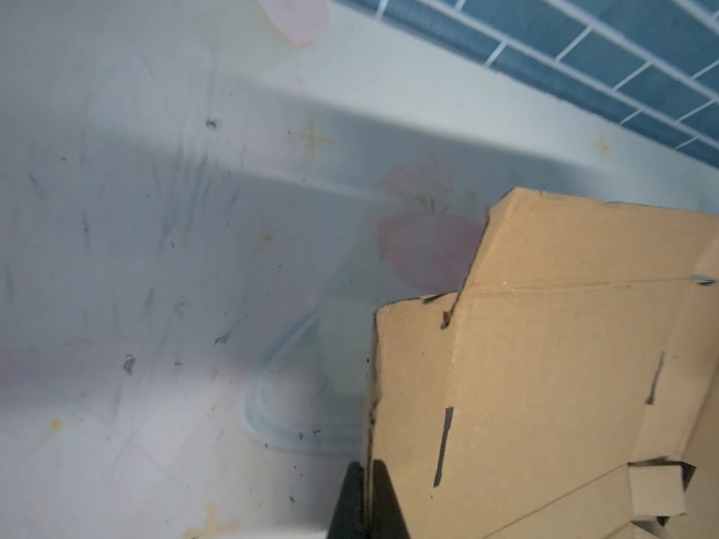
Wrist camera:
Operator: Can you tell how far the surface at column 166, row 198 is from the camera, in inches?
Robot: 7.1 in.
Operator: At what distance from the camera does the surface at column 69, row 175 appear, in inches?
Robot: 6.6 in.
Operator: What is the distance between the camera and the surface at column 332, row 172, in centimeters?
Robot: 22.1 cm.
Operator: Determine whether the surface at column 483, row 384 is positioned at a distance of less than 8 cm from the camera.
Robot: No.
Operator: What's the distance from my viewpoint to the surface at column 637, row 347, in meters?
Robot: 0.215 m.
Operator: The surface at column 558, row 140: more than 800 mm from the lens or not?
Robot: No.
